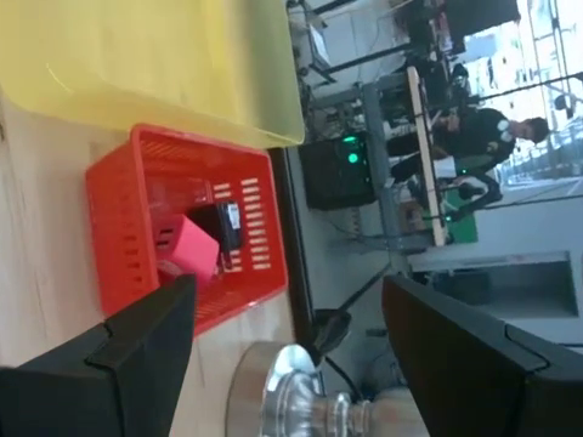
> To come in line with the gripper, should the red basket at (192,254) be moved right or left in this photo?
Right
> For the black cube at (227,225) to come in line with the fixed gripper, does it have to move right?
Yep
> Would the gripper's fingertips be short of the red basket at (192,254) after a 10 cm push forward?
Yep
